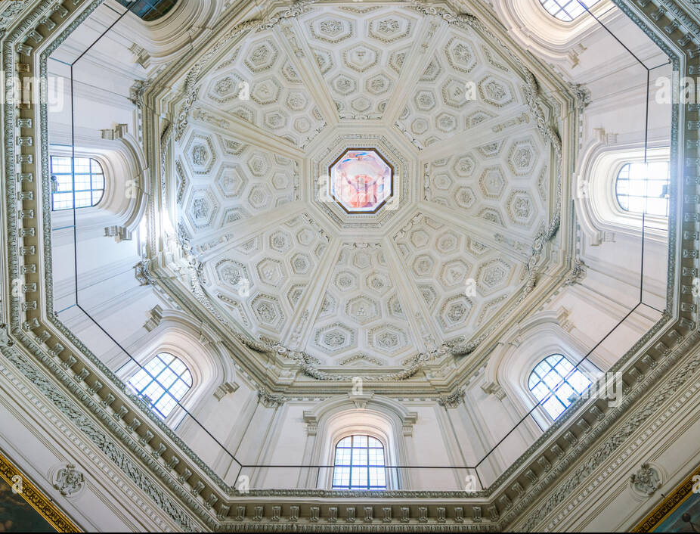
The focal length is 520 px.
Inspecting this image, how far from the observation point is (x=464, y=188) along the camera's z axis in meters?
24.3

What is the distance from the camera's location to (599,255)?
15997mm

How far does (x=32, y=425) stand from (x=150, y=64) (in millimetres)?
10271

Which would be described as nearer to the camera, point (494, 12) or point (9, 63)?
point (9, 63)

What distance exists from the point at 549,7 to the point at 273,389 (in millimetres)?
15529

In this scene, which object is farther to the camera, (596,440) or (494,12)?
(494,12)

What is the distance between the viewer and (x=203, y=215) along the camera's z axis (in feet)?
72.5

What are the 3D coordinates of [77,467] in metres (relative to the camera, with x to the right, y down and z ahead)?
(-5.87, 4.28, 11.79)

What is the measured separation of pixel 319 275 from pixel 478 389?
373 inches

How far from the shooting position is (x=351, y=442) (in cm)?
1802

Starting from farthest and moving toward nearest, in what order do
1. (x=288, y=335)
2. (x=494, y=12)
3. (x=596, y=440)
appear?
(x=288, y=335), (x=494, y=12), (x=596, y=440)

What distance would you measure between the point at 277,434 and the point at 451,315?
9011mm

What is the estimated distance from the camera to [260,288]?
23625 mm

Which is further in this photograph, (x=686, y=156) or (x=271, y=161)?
(x=271, y=161)

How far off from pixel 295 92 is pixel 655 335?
58.2 ft

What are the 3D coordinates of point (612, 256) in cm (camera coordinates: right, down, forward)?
(770, -34, 1529)

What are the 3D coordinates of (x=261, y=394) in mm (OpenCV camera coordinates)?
(-3143, 4499, 19233)

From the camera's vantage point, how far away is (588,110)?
15.8m

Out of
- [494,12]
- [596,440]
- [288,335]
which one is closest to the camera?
[596,440]

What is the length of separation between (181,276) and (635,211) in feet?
49.8

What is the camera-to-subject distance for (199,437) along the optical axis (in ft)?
51.1

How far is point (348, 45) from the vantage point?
2212 cm

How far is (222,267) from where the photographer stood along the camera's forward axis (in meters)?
22.6
